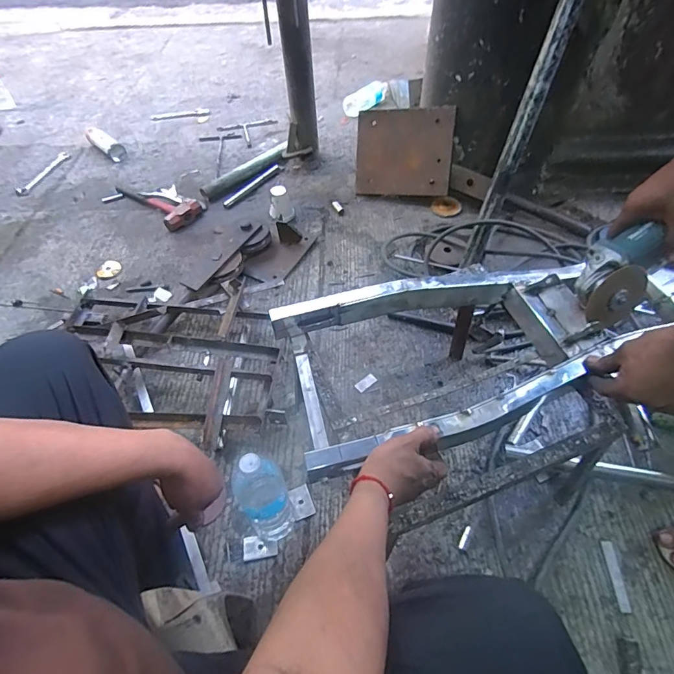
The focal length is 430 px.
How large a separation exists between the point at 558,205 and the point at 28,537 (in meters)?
1.515

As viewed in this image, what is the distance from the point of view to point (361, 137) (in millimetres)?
1395

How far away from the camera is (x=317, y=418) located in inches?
24.34

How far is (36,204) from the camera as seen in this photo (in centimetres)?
152.5

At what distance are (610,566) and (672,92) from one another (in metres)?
1.266

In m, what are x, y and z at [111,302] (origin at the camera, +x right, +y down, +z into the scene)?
(-0.599, -0.092, 1.136)

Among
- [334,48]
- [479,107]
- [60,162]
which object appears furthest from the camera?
[334,48]

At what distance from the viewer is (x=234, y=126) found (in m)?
1.805

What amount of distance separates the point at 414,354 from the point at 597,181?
32.90 inches

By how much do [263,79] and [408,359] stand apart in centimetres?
180.9

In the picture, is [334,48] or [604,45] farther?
[334,48]

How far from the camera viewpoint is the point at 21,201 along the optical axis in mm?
1539

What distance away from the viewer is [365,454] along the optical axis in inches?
20.61

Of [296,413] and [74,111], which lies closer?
[296,413]

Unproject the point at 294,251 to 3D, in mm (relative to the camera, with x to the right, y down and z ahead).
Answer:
(-127, -256, 1274)

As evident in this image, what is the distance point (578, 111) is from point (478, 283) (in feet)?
3.010

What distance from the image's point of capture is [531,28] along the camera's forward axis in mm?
1083

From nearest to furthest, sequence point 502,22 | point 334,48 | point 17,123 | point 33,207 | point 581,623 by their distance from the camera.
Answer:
point 581,623 < point 502,22 < point 33,207 < point 17,123 < point 334,48

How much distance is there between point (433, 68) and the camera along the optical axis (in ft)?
4.187

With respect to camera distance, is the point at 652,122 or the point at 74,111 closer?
the point at 652,122

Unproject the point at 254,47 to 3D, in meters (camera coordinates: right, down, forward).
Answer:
(-0.460, -1.611, 2.378)

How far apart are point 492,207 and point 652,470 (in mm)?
677

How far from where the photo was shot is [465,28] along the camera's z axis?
1.115 meters
